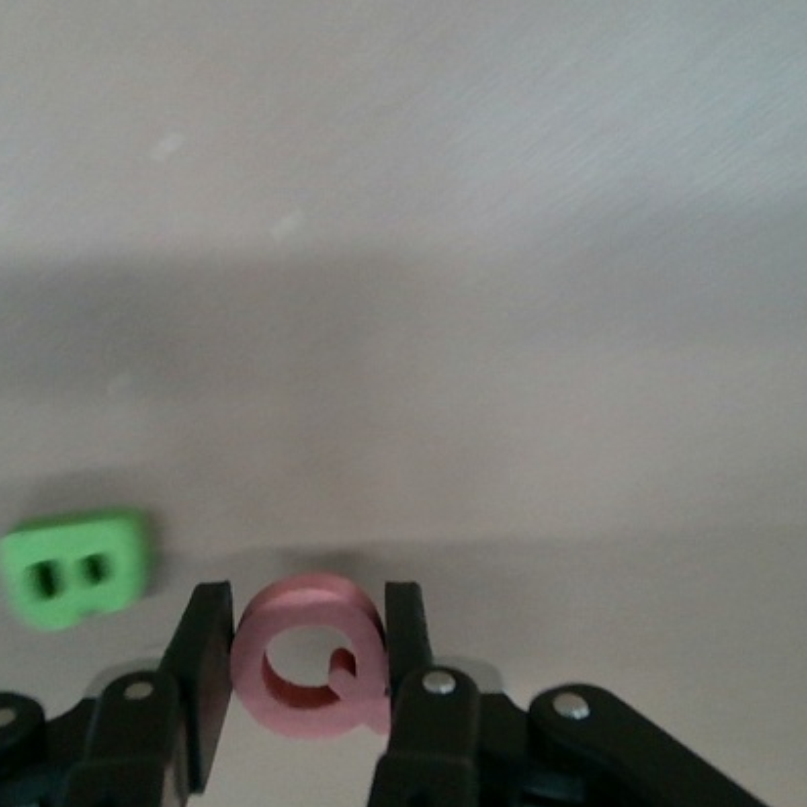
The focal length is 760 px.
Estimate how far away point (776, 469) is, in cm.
17.3
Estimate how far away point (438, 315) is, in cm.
16.8
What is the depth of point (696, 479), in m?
0.173
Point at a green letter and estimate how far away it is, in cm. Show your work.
Pixel: (67, 567)
Edge pixels: (4, 580), (149, 560)
Size in the image = √((149 − 4)² + (580 − 560)²) = 146 px
Actual size ≈ 3.3 cm
Distance = focal length × actual size ÷ size in the image = 760 × 3.3 ÷ 146 = 17.2 cm
